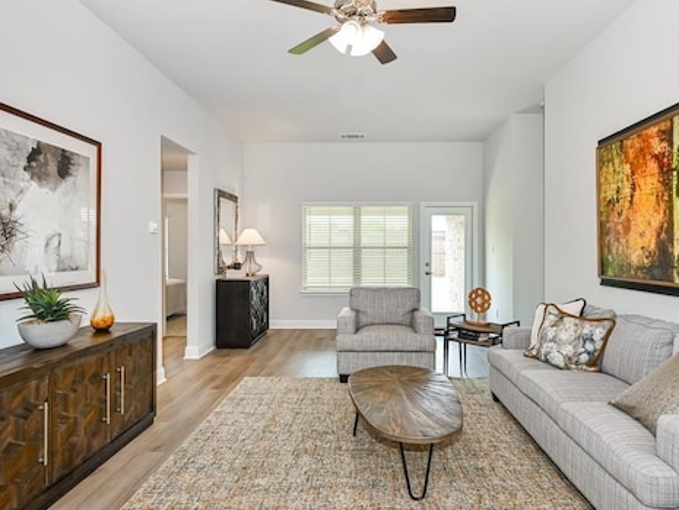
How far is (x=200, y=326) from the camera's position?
5.51 meters

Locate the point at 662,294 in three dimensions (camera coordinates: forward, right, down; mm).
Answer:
(2758, 2041, 248)

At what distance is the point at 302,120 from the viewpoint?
19.7 ft

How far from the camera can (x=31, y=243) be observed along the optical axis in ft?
9.05

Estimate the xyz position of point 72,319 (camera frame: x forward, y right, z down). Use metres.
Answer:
(2.61, -1.48, 0.36)

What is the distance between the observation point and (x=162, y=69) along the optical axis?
436 centimetres

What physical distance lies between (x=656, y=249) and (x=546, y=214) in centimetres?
180

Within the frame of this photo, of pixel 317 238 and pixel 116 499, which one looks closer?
pixel 116 499

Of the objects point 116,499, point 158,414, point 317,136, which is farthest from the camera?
point 317,136

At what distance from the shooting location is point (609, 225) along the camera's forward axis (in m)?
3.33

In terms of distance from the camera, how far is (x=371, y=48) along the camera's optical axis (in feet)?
8.91

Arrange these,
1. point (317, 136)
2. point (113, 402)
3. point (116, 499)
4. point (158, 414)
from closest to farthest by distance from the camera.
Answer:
point (116, 499) < point (113, 402) < point (158, 414) < point (317, 136)

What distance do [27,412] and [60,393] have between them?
23 centimetres

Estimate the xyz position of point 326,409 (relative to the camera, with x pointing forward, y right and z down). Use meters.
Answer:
(3.61, -0.10, 1.23)

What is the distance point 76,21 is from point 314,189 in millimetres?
4467

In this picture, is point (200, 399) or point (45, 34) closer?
point (45, 34)

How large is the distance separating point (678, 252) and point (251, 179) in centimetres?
603

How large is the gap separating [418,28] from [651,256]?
2298 millimetres

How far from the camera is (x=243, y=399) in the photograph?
3886 millimetres

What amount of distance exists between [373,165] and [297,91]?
8.82 feet

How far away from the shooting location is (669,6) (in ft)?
8.72

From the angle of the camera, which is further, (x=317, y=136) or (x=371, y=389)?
(x=317, y=136)

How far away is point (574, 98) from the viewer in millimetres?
3924
